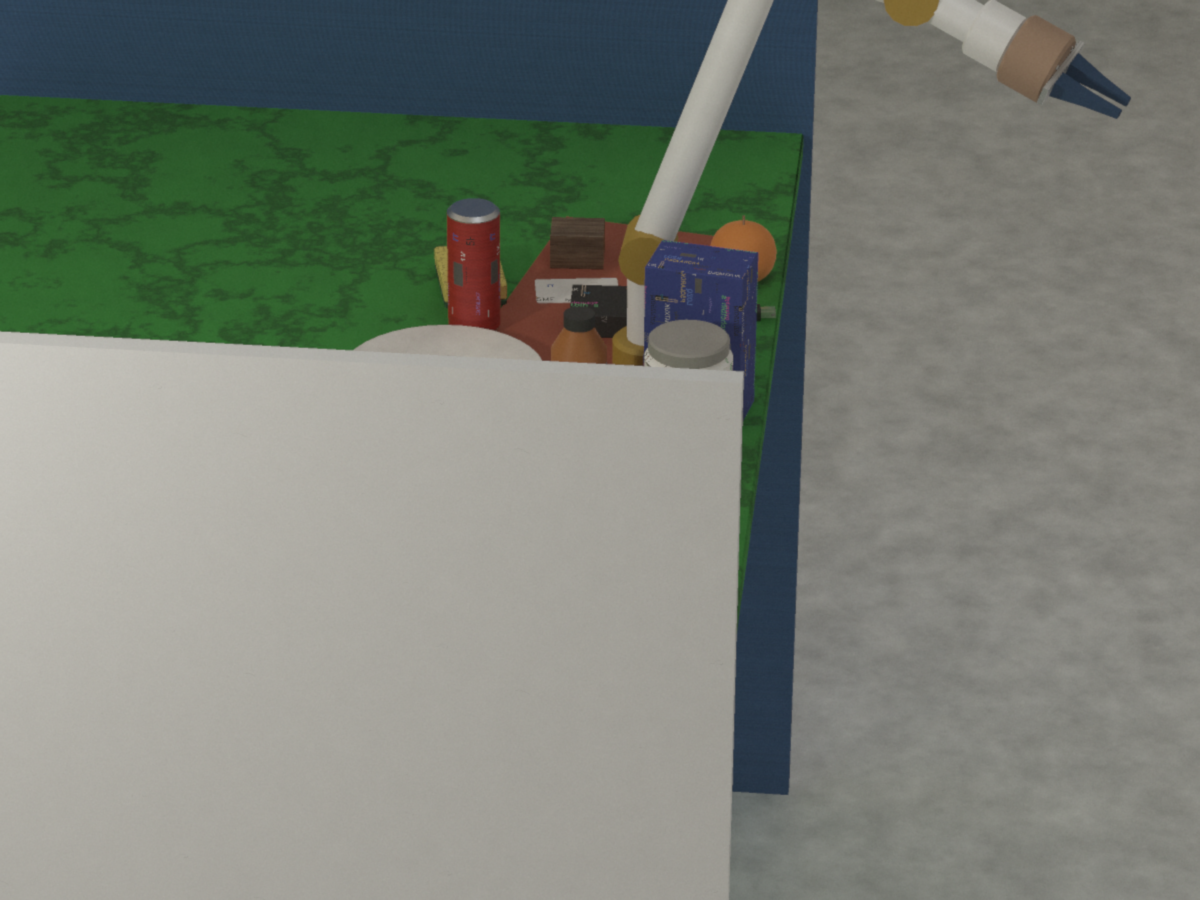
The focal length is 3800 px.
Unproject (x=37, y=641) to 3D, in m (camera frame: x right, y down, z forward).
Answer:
(-0.480, 0.164, 3.242)

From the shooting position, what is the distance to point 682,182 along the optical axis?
366.4 centimetres

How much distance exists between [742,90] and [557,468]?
49.49 inches

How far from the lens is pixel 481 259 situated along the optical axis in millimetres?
3799

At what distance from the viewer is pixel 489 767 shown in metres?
3.256

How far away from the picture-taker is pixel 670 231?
145.46 inches

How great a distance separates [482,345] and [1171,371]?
2161 mm

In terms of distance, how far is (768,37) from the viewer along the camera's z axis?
167.02 inches

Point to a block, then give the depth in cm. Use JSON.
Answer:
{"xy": [577, 243], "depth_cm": 396.8}

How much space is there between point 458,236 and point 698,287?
30.0 centimetres

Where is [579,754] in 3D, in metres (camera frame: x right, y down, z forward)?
(-0.018, 0.260, 3.240)

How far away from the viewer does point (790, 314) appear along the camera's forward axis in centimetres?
440.5

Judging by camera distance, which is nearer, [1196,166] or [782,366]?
[782,366]

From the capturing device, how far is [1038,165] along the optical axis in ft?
20.940

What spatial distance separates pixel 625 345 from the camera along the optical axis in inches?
147.79

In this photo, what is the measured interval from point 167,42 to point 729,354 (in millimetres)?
1040

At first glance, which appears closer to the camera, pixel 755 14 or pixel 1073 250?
pixel 755 14

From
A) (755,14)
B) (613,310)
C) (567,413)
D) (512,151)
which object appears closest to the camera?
(567,413)
